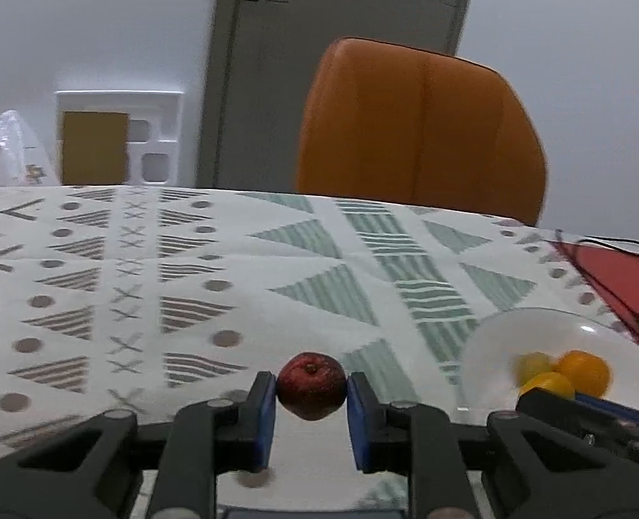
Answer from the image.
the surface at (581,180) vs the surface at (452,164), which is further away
surface at (581,180)
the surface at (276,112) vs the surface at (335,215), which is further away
surface at (276,112)
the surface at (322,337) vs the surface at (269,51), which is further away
surface at (269,51)
